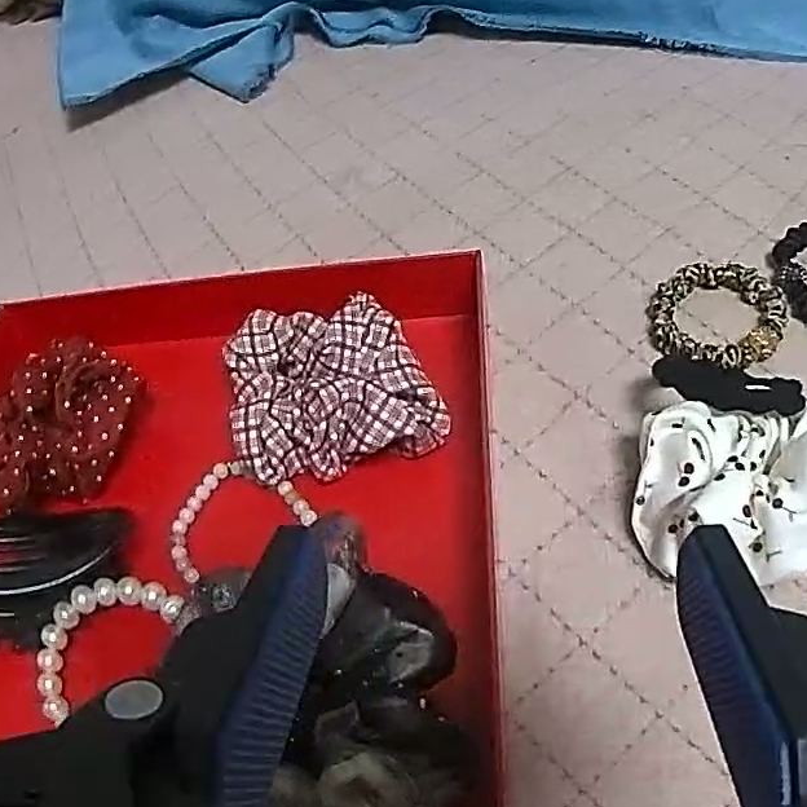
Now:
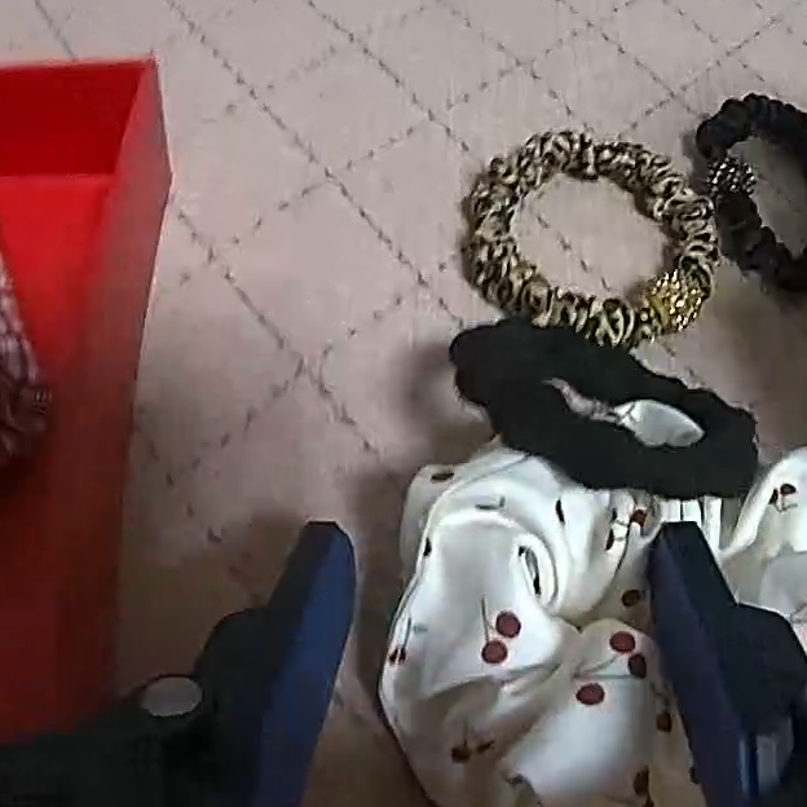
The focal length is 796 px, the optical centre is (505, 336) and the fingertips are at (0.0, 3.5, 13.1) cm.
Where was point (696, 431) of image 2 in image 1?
[765, 386]
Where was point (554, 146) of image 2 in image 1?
[691, 273]
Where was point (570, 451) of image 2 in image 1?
[715, 397]
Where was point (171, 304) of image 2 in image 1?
[503, 374]
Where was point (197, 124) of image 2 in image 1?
[494, 286]
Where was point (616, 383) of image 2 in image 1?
[735, 379]
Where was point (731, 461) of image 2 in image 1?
[790, 398]
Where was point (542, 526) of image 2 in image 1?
[702, 429]
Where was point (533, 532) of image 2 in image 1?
[697, 431]
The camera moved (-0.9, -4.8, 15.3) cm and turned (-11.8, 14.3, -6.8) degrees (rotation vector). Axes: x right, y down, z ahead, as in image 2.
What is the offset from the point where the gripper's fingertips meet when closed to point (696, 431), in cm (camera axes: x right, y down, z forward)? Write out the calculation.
Match in image 1: (765, 386)
Lens distortion: small
Corrected for the turn = (765, 386) rotated by (11.8, -14.3, 6.8) degrees = (561, 240)
Parallax in y = 240 − 431 = -191 px
Pixels from centre = 240 − 336 = -96 px
Depth = (focal length × move down − pixels from centre × move ahead) ÷ parallax = (796 × (-4.8) − (-96) × 15.3) ÷ (-191) = (-3820.8 − (-1468.8)) ÷ (-191) = -2352 ÷ (-191) = 12.3 cm
Right of the camera = (x − centre x) × depth ÷ focal length = (696 − 505) × 12.3 ÷ 796 = 3.0 cm
Down from the camera = (y − centre y) × depth ÷ focal length = (431 − 336) × 12.3 ÷ 796 = 1.5 cm
Offset = (right, down, depth) − fingertips = (3.0, 1.5, 12.3) − (0.0, 3.5, 13.1) = (3.0, -2.0, -0.8) cm
Would the fingertips close on that exact spot? no
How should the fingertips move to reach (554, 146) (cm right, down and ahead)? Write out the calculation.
Match in image 1: (691, 273)
Lens distortion: too large to triangulate
Depth by eye ≈ 18.6 cm
Right of the camera = (x − centre x) × depth ÷ focal length = (554 − 505) × 18.6 ÷ 796 = 1.1 cm
Down from the camera = (y − centre y) × depth ÷ focal length = (146 − 336) × 18.6 ÷ 796 = -4.4 cm
Offset = (right, down, depth) − fingertips = (1.1, -4.4, 18.6) − (0.0, 3.5, 13.1) = (1.1, -7.9, 5.5) cm
Would the fingertips close on that exact spot? no
